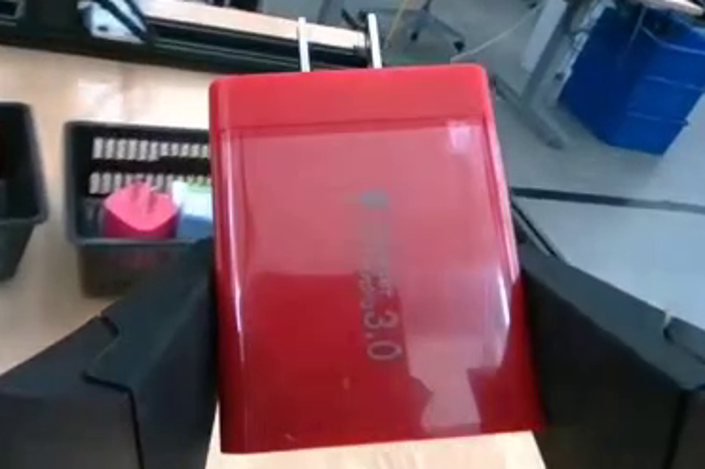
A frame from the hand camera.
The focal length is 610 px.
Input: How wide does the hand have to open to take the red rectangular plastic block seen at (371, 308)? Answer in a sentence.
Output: From the image, the width of the red rectangular plastic block seen at (371, 308) is estimated at 1.7 in.
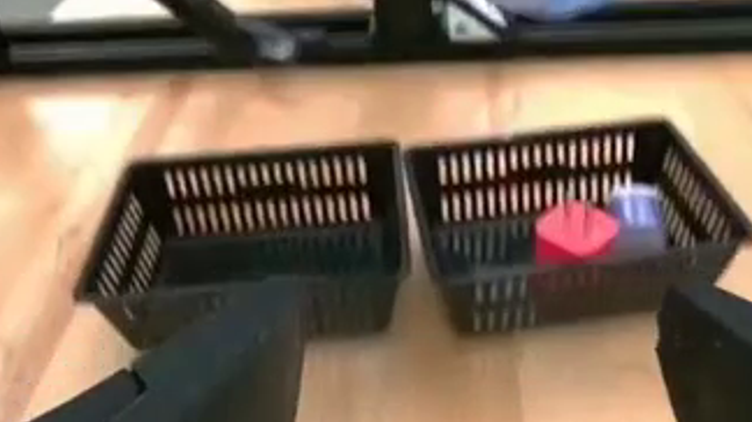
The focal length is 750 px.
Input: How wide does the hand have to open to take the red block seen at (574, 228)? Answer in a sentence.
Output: From the image, the width of the red block seen at (574, 228) is estimated at 1.5 in.
